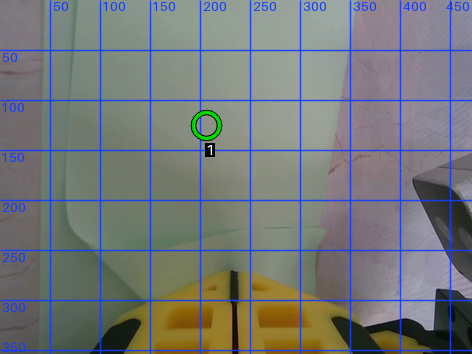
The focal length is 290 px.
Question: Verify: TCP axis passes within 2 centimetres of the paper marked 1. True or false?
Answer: False

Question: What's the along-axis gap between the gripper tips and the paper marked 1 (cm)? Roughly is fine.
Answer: 1

